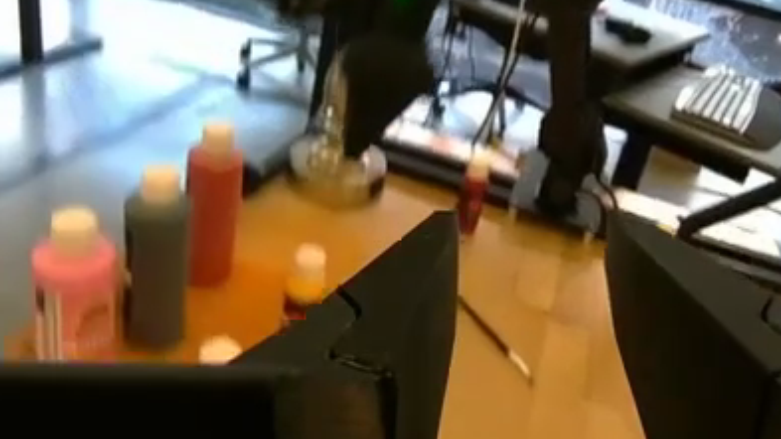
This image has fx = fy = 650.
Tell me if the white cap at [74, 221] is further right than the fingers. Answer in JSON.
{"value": false}
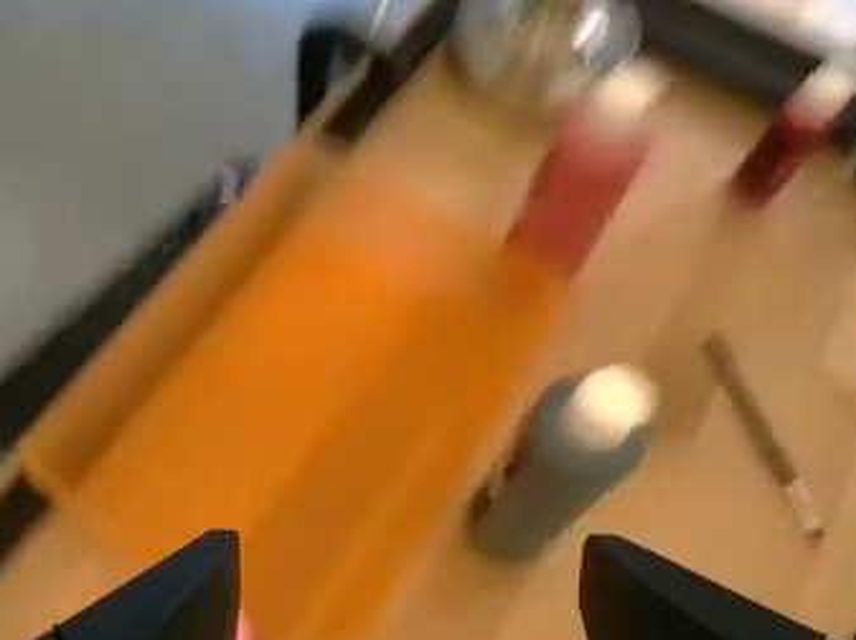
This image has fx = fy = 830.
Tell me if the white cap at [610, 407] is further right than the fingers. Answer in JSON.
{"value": true}
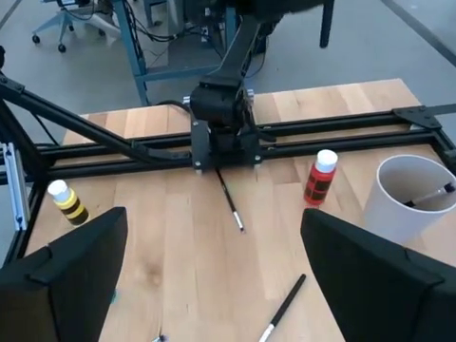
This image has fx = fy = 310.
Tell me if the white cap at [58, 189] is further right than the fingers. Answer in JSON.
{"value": false}
